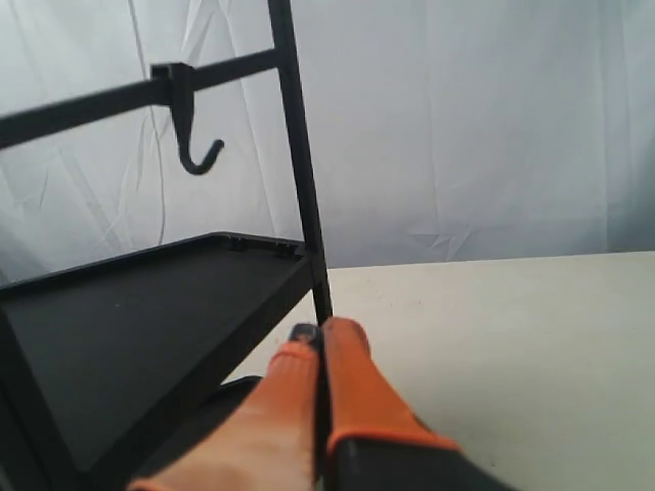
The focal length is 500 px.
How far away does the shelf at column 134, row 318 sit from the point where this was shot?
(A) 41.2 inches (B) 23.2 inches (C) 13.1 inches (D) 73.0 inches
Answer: (C)
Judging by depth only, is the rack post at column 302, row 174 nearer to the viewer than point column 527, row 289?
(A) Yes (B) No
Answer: (A)
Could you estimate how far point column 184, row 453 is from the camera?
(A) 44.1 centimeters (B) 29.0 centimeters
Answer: (A)
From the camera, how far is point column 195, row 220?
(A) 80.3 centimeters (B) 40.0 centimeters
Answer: (A)
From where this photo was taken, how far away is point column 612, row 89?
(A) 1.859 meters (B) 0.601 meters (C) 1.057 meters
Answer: (B)
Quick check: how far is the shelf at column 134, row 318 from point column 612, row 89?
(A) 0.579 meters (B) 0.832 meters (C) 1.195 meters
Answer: (A)
